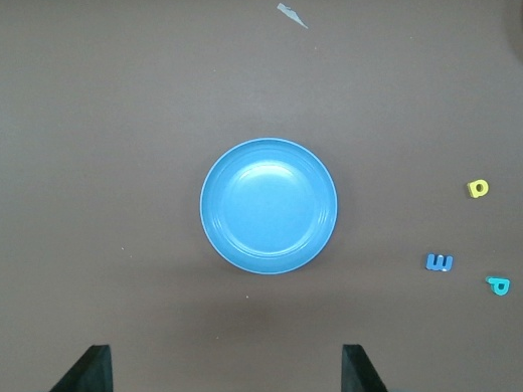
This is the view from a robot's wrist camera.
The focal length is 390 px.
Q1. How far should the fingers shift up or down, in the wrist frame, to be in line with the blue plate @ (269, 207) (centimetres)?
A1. Go 2.4 cm up.

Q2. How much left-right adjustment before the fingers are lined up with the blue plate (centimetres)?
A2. Roughly 3.4 cm to the right.

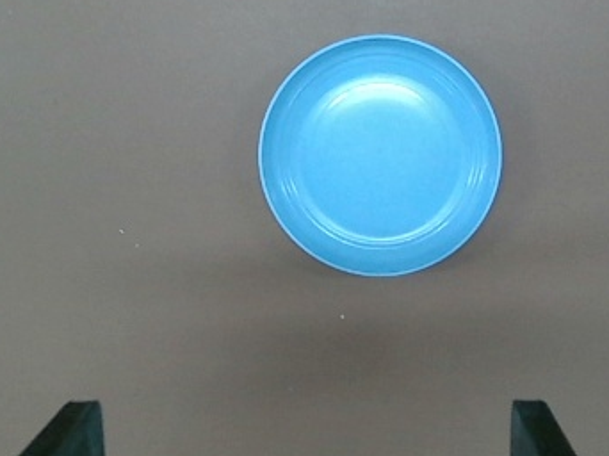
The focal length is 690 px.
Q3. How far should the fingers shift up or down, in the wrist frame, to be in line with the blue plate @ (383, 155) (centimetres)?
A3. Go 2.5 cm up.

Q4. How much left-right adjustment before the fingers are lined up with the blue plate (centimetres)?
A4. Roughly 3.5 cm to the right.

